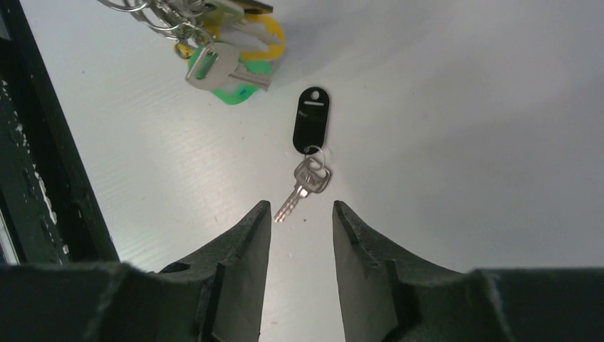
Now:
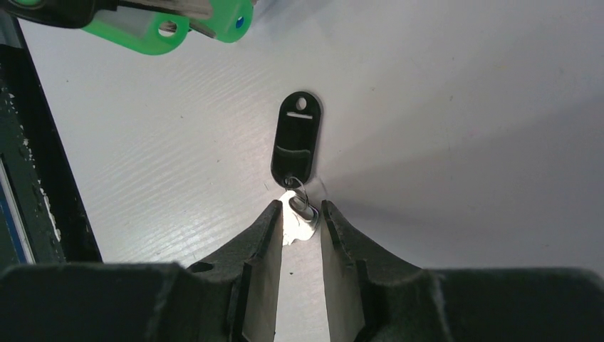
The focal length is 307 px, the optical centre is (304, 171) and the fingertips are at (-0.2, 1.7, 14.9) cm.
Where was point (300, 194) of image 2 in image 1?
[316, 158]
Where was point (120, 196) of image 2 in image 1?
[137, 173]
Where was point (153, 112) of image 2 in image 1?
[180, 100]
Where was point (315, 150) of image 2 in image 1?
[326, 127]
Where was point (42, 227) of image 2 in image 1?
[32, 212]
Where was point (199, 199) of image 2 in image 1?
[223, 169]
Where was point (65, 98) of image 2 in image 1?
[80, 86]
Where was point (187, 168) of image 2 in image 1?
[213, 144]
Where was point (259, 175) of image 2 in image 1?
[281, 147]
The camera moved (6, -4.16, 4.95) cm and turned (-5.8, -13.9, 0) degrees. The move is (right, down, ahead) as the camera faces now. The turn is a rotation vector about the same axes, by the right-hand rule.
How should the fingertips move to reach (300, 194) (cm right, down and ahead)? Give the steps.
Match in image 1: (316, 158)
Lens distortion: small
Without the rotation = (316, 158) rotated by (5.8, 13.9, 0) degrees = (393, 125)
Disparity in x = 393 − 300 = 93 px
Pixels from centre = 393 − 304 = 89 px
Depth = (focal length × move right − pixels from centre × move ahead) / disparity = (307 × 6 − 89 × 4.95) / 93 = (1842 − 440.55) / 93 = 1401.45 / 93 = 15.1 cm
Right of the camera = (x − centre x) × depth / focal length = (300 − 304) × 15.1 / 307 = -0.2 cm
Down from the camera = (y − centre y) × depth / focal length = (194 − 171) × 15.1 / 307 = 1.1 cm
From the fingertips = (right, down, depth) − fingertips = (-0.2, 1.1, 15.1) − (-0.2, 1.7, 14.9) = (0.0, -0.6, 0.2) cm
Would the fingertips close on that exact spot? maybe
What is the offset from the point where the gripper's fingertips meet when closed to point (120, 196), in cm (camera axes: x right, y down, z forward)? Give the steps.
Match in image 1: (137, 173)
Lens distortion: small
Without the rotation = (137, 173) rotated by (5.8, 13.9, 0) degrees = (223, 143)
Disparity in x = 223 − 120 = 103 px
Pixels from centre = 223 − 304 = -81 px
Depth = (focal length × move right − pixels from centre × move ahead) / disparity = (307 × 6 − (-81) × 4.95) / 103 = (1842 − (-400.95)) / 103 = 2242.95 / 103 = 21.8 cm
Right of the camera ≈ -13.3 cm
Down from the camera ≈ 1.8 cm
From the fingertips = (right, down, depth) − fingertips = (-13.3, 1.8, 21.8) − (-0.2, 1.7, 14.9) = (-13.1, 0.1, 6.9) cm
Would the fingertips close on that exact spot? no
